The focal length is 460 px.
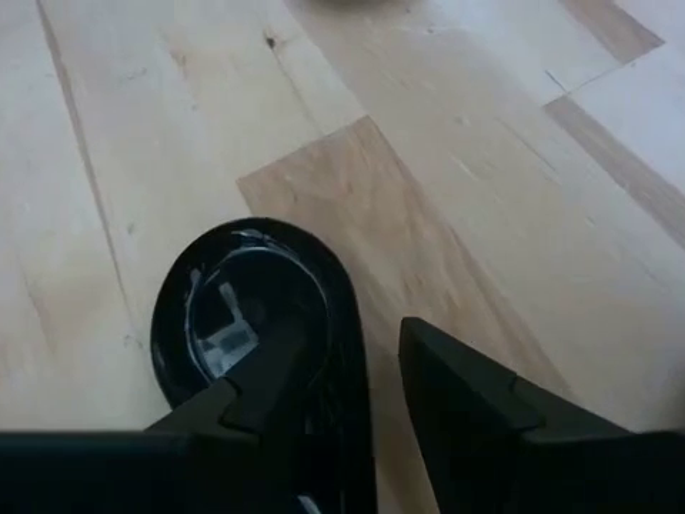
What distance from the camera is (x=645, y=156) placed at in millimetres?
129

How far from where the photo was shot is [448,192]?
0.132m

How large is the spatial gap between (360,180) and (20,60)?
156 millimetres

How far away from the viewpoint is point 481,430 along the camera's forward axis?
0.067 m

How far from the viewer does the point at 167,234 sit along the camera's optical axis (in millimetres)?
137

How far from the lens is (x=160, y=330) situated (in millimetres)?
113

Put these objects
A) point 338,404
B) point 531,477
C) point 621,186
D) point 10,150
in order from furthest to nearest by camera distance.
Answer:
point 10,150
point 621,186
point 338,404
point 531,477

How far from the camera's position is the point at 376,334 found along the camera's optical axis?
4.61 inches

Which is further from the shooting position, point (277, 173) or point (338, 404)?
point (277, 173)

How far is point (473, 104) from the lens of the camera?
144 millimetres

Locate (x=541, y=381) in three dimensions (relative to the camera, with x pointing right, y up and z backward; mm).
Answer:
(45, -29, -108)

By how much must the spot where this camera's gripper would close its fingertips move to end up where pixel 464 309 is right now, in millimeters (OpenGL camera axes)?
(27, 7, -8)

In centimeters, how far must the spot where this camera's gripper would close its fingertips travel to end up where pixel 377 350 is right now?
0.8

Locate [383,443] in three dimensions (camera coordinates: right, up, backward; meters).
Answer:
(0.009, -0.043, -0.106)

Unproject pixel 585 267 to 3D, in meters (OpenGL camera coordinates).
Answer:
(0.060, -0.003, -0.118)

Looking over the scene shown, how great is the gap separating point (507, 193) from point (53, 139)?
0.155m

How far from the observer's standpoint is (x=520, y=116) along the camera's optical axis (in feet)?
0.459

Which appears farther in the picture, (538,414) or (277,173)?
(277,173)

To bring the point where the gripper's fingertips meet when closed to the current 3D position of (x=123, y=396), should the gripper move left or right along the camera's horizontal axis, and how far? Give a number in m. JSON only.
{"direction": "left", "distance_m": 0.061}

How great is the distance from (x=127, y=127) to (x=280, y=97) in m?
0.055

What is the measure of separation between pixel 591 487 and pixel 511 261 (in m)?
0.081

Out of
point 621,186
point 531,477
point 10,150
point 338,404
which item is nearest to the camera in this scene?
point 531,477

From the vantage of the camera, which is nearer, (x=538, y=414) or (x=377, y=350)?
(x=538, y=414)

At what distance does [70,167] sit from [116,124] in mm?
22

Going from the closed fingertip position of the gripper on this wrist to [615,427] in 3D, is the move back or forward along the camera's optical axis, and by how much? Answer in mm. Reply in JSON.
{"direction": "back", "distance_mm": 48}

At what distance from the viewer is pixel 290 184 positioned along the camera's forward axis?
0.458 ft

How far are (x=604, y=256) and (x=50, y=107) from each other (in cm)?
19.1
